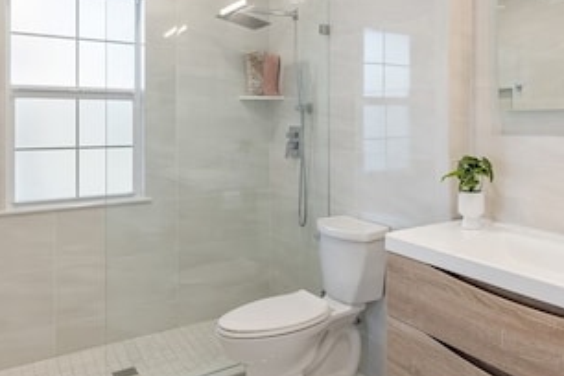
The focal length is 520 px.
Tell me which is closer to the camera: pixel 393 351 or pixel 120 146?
pixel 393 351

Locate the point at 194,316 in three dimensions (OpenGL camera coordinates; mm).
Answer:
(-400, -627, -2901)

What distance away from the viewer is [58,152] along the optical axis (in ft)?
10.5

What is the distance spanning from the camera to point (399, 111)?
7.84 ft

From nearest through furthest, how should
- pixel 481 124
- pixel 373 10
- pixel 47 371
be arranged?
1. pixel 481 124
2. pixel 373 10
3. pixel 47 371

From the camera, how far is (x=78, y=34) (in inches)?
126

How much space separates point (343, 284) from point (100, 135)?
145 centimetres

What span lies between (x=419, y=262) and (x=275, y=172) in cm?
131

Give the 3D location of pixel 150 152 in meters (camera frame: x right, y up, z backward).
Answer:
(-0.60, 0.19, -2.69)

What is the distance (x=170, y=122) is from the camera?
2.70 meters

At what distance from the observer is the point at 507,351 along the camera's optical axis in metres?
1.44

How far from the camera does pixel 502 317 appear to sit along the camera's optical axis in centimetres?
145

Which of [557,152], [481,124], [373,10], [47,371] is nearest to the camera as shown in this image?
[557,152]

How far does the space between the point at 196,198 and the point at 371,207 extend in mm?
885

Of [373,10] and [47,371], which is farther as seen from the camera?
[47,371]

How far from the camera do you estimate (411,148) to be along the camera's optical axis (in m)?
2.32

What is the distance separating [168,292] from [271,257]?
542 millimetres

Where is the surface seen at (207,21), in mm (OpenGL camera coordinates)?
(-358, 846, -2673)

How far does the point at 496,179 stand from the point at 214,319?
5.37 feet

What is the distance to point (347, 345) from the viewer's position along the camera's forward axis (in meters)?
2.62

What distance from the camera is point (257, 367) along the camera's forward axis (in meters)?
2.37

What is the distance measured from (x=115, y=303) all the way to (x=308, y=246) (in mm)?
944

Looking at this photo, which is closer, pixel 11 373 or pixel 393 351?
pixel 393 351
